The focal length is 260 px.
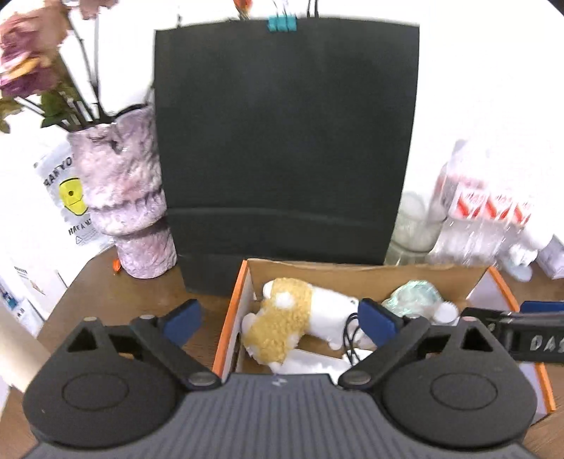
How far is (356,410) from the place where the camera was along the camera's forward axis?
47 millimetres

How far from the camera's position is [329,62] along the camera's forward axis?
18.9cm

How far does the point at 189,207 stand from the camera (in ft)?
0.920

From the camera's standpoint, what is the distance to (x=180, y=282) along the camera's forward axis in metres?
0.364

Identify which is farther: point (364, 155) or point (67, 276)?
point (67, 276)

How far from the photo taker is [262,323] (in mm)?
249

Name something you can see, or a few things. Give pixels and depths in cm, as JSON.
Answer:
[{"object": "pink vase", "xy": [127, 197], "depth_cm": 27.6}, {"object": "wooden table", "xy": [116, 300], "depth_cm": 32.9}, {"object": "cardboard box", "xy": [229, 317], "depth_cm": 23.1}, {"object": "black paper bag", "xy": [285, 141], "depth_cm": 23.5}]

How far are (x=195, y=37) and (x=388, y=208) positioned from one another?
25.5 cm

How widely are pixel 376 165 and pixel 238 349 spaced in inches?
8.73

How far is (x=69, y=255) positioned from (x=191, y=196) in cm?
35.7

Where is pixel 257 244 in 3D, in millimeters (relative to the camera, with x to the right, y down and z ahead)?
(-27, 9, 300)

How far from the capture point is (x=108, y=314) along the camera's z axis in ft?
1.009

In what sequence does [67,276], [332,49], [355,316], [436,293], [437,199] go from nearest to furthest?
[332,49] → [355,316] → [436,293] → [437,199] → [67,276]

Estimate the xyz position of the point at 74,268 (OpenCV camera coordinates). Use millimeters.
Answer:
(-402, 61, 396)

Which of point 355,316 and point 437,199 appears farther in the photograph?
point 437,199

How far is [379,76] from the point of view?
0.606ft

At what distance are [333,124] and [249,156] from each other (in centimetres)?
8.6

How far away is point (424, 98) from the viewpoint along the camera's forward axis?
276mm
